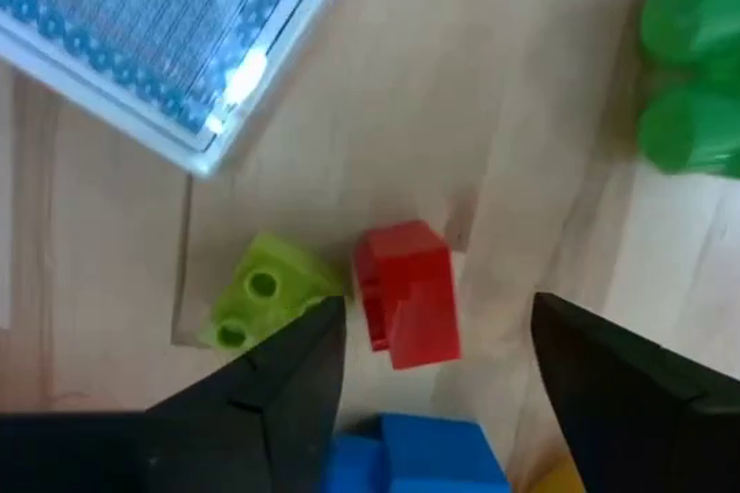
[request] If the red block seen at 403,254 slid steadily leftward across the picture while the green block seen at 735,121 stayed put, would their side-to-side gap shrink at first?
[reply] no
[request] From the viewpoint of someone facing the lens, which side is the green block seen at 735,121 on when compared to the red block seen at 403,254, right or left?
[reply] left
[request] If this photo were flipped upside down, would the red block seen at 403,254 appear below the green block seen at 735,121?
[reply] no
